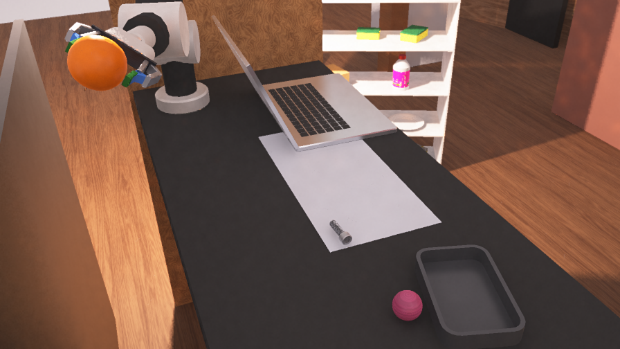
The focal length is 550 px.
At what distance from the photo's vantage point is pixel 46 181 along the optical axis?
1054 mm

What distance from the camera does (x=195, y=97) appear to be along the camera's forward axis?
1.277 meters

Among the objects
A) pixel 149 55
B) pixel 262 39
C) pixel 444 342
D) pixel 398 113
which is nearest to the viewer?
pixel 444 342

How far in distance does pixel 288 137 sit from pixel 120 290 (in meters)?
1.109

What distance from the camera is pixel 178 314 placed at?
1.786 metres

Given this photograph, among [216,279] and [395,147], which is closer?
[216,279]

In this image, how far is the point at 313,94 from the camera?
1326mm

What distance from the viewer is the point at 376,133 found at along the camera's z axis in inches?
45.57

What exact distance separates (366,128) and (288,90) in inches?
10.69

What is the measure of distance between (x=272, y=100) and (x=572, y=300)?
79.2 cm

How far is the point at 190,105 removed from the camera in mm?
1274

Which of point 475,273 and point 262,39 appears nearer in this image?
point 475,273

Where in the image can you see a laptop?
(316,107)

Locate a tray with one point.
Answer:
[468, 298]

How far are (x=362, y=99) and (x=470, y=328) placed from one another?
2.303 feet

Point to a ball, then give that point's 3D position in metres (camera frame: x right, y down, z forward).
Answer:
[407,305], at (0.126, 0.170, 0.708)

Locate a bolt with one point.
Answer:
[341, 233]

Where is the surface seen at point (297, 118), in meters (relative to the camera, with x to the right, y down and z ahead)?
(-0.027, -0.126, 1.220)

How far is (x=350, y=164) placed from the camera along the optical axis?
42.19 inches

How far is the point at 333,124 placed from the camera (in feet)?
3.896

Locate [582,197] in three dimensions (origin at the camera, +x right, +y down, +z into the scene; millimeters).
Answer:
(1138, 94, 2281)
